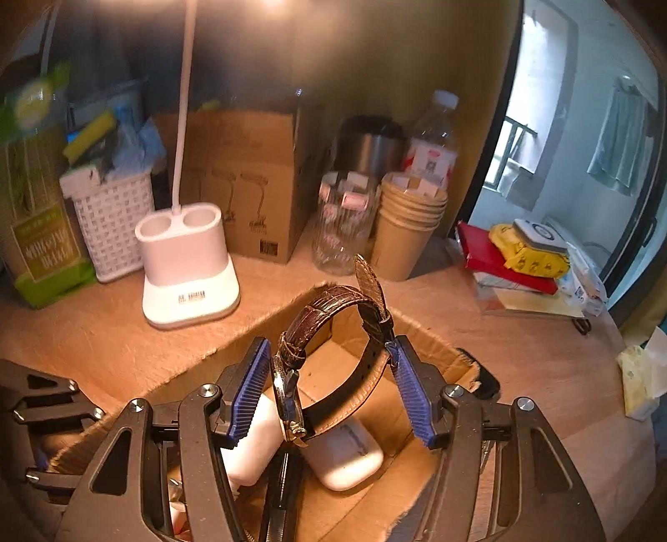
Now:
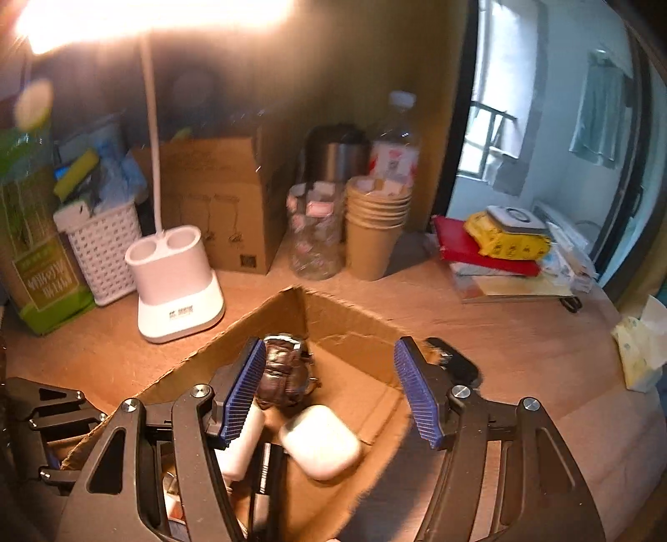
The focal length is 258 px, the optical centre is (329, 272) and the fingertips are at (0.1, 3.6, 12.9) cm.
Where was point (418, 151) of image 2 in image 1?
[457, 154]
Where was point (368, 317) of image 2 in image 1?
[406, 323]
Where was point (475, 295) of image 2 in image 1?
[494, 308]
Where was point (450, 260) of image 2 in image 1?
[474, 269]
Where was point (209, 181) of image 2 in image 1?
[236, 158]
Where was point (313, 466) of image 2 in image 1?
[331, 476]
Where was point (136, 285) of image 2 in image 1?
[144, 263]
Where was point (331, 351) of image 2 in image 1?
[356, 355]
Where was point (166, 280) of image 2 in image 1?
[178, 261]
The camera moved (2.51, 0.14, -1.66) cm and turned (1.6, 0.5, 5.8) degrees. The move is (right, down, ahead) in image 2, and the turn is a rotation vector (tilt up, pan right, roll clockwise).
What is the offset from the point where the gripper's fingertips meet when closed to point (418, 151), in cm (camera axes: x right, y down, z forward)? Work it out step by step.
Match in image 1: (457, 154)
Lens distortion: too large to triangulate
Depth by eye ~ 28.3 cm
Right of the camera ~ 11.2 cm
Down from the camera ~ -15.1 cm
From the fingertips = (right, down, depth) - fingertips = (11.2, -15.1, 28.3) - (0.1, 3.6, 12.9) = (11.1, -18.7, 15.4) cm
If I closed now, would that point be between the fingertips? no
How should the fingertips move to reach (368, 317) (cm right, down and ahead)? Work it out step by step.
Match in image 1: (406, 323)
Lens distortion: too large to triangulate
Depth by eye ~ 18.3 cm
Right of the camera = (x - centre x) * depth / focal length = (368 - 329) * 18.3 / 258 = 2.8 cm
Down from the camera = (y - centre y) * depth / focal length = (317 - 272) * 18.3 / 258 = 3.2 cm
From the fingertips = (right, down, depth) - fingertips = (2.8, 3.2, 18.3) - (0.1, 3.6, 12.9) = (2.7, -0.4, 5.4) cm
If I closed now, would that point be between the fingertips? no
